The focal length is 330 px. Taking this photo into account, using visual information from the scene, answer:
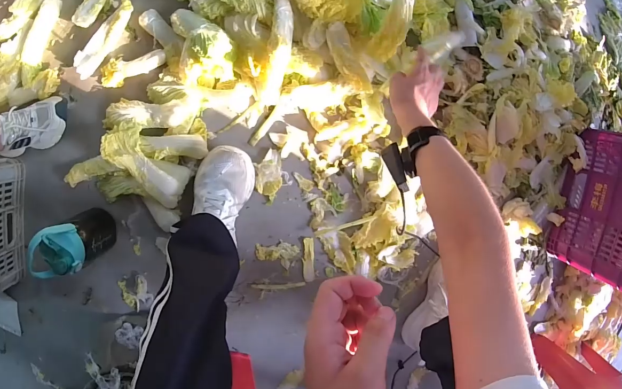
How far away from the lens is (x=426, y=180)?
0.41 metres

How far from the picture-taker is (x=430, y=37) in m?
0.64

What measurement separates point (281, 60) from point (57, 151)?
59.0 centimetres

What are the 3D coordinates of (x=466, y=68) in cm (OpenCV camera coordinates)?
(38.0, -30.6, 69.0)

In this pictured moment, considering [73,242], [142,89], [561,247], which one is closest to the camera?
[73,242]

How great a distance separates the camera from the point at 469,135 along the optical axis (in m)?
0.72

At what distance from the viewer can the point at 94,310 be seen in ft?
2.26

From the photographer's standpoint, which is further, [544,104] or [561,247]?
[561,247]

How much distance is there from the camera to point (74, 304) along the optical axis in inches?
27.12

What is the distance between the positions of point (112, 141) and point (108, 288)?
37.7 centimetres

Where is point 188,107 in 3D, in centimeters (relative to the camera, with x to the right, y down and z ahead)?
(-24.6, -17.8, 61.7)

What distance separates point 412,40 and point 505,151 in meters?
0.36

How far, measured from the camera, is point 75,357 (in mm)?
705

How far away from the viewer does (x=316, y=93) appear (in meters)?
0.66

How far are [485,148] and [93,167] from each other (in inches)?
35.93

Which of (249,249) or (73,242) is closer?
(73,242)

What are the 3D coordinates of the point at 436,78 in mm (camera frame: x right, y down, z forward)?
(220, -202, 517)

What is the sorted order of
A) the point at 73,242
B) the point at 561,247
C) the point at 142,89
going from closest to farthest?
the point at 73,242 → the point at 142,89 → the point at 561,247

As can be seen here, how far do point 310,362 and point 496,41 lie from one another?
820 millimetres

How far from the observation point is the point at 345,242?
722mm

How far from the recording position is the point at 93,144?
633 mm

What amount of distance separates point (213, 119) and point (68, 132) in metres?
0.38
